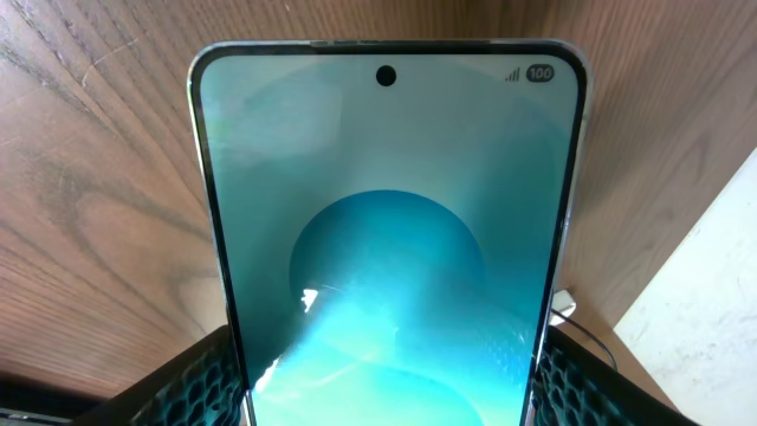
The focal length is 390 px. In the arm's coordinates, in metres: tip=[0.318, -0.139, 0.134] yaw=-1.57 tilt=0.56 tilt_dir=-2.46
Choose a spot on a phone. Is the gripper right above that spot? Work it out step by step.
Phone: pixel (387, 149)
Where the gripper would land: (377, 349)
Gap right in the picture ≈ 0.008 m
Gap up in the picture ≈ 0.048 m
Picture right, in the arm's axes = (cos(yaw), sin(yaw)) = (cos(-1.57), sin(-1.57)) = (0.001, -1.000)
Picture up, in the arm's axes = (-sin(yaw), cos(yaw)) = (1.000, 0.001)
Move = gap right × picture right + gap up × picture up = 0.008 × (0.001, -1.000) + 0.048 × (1.000, 0.001) = (0.048, -0.008) m
Target = tip + move = (0.318, -0.139) + (0.048, -0.008) = (0.366, -0.147) m
Length of the move = √(0.048² + (-0.008)²) = 0.049 m
Lined up (within 0.02 m)? 0.049 ≥ 0.02, so no
